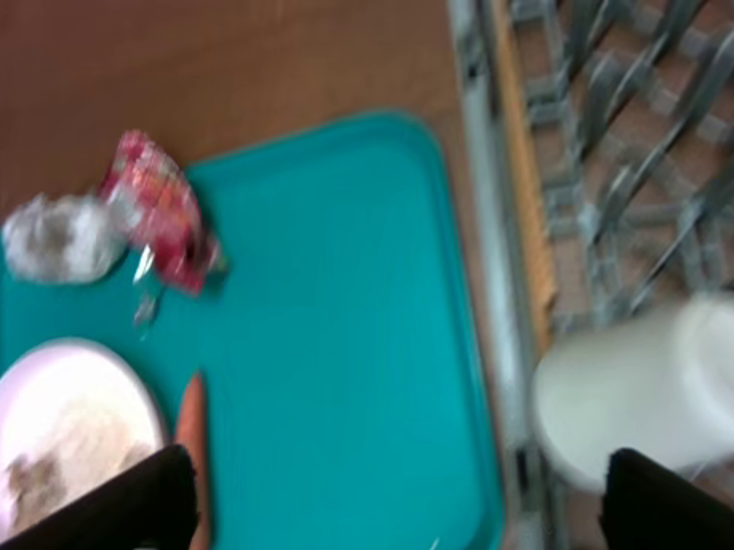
[request] Quick one: depth of the thin wooden strip at [539, 269]?
[reply] around 29.4 centimetres
[request] how far ahead along the gripper direction is the white bowl at [67, 370]
[reply] around 26.3 centimetres
[request] how far the white cup at [675, 384] from gripper fingers
[reply] around 13.3 centimetres
[request] Which is closest to the gripper fingers — the red wrapper at [149, 197] or the tray at [330, 344]?
[reply] the tray
[request] how much left or right till im lined up with the thin wooden strip at [539, 269]
[reply] 7.9 centimetres to the right
